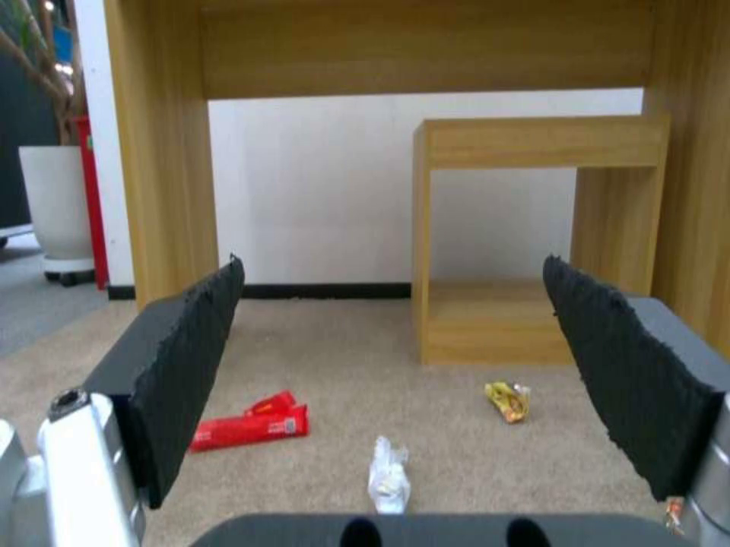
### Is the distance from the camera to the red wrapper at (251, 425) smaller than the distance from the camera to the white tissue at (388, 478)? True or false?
false

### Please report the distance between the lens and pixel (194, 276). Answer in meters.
1.035 m

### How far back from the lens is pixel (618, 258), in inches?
39.7 in

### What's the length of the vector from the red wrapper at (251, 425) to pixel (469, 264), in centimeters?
98.2 cm

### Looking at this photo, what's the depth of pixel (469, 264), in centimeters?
142.0 cm

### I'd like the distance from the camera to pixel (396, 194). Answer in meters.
1.401 m

